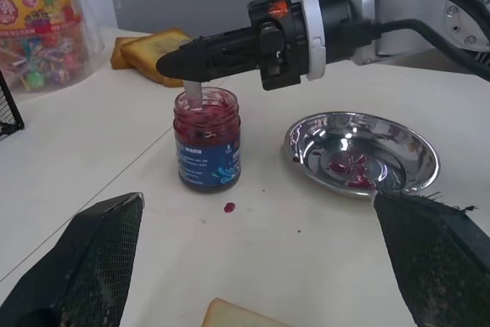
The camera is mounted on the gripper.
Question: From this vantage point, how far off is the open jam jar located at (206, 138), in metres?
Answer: I'd estimate 0.268 metres.

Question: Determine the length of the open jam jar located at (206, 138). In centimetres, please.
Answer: 9.0 centimetres or so.

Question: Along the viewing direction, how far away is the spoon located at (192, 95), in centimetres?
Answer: The camera is 26.7 centimetres from the spoon located at (192, 95).

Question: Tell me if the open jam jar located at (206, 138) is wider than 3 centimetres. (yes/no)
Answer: yes

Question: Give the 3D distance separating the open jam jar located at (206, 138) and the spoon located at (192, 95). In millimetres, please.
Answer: It comes to 36 millimetres.

